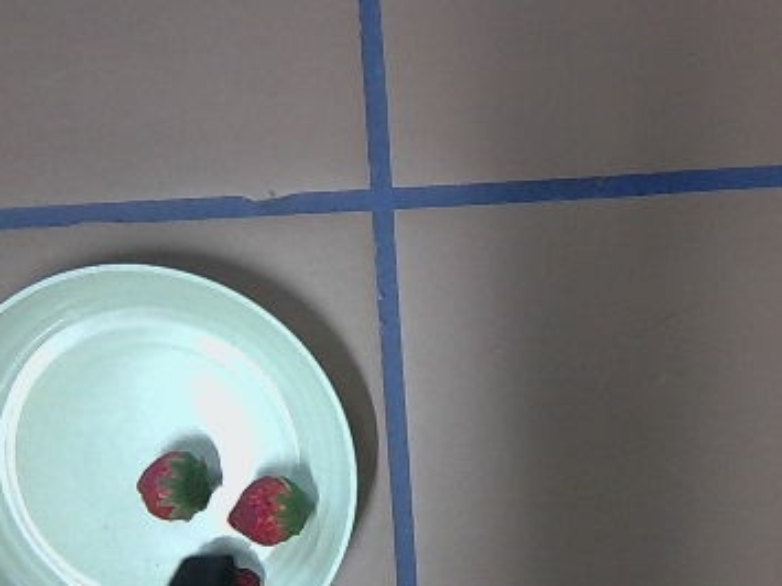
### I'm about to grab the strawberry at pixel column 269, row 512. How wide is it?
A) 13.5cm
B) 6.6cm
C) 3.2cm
C)

